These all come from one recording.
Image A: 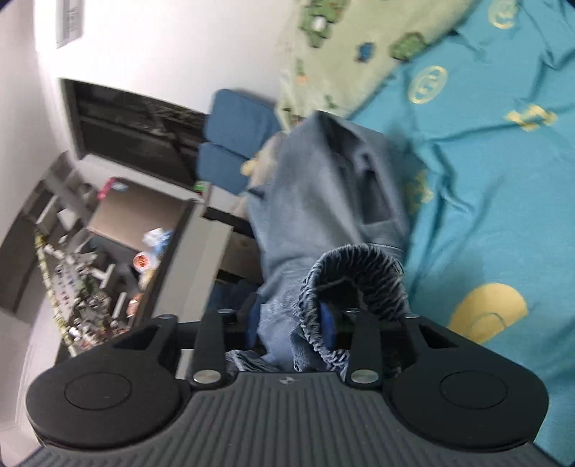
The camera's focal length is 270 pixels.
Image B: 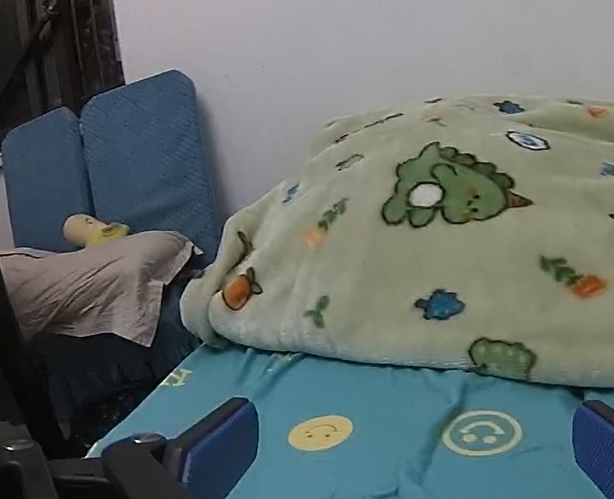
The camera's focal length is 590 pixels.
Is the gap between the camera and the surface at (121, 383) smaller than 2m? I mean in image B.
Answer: yes
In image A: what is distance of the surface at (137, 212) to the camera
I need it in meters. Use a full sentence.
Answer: From where the picture was taken, the surface at (137, 212) is about 1.8m away.
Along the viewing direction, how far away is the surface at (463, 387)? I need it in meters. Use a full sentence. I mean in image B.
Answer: The surface at (463, 387) has a depth from the camera of 0.5m.
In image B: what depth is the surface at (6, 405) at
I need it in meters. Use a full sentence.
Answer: The camera is separated from the surface at (6, 405) by 1.2m.
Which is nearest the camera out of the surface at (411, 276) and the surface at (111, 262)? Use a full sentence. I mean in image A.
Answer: Of the surface at (411, 276) and the surface at (111, 262), the lower depth value goes to the surface at (411, 276).
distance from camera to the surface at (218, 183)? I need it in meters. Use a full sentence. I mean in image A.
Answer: The distance from the camera to the surface at (218, 183) comes out to 1.6m.
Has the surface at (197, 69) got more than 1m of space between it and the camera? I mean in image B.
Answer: yes
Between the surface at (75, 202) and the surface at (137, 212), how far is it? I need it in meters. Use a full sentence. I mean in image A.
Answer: The actual distance between the surface at (137, 212) and the surface at (75, 202) is close to 0.9m.
